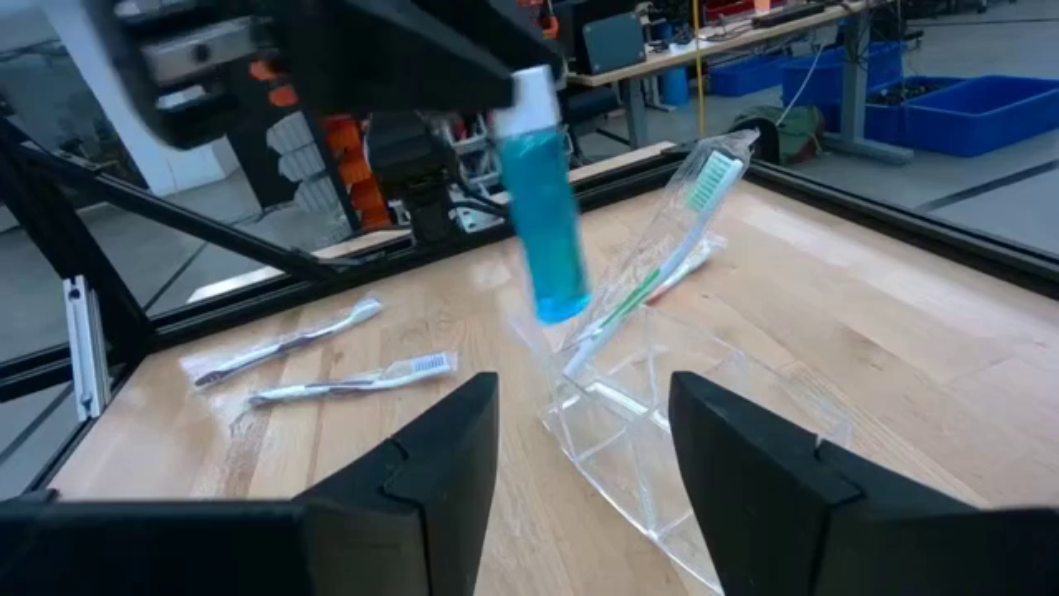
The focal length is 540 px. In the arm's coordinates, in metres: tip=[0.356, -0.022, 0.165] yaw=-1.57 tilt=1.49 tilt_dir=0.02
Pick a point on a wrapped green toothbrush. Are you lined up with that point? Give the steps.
Wrapped green toothbrush: at (672, 224)
Going straight down, the gripper lands: below the picture
Gap right in the picture ~ 0.052 m
Gap up in the picture ~ 0.168 m
Picture right, in the arm's axes = (cos(yaw), sin(yaw)) = (cos(-1.57), sin(-1.57)) = (0.001, -1.000)
Picture up, in the arm's axes = (-sin(yaw), cos(yaw)) = (1.000, 0.001)
Move = gap right * picture right + gap up * picture up = 0.052 * (0.001, -1.000) + 0.168 * (1.000, 0.001) = (0.168, -0.052) m
New position = tip + move = (0.356, -0.022) + (0.168, -0.052) = (0.524, -0.074) m
Distance to move = sqrt(0.168**2 + (-0.052)**2) = 0.176 m
Lined up (within 0.02 m)? 0.176 >= 0.02, so no
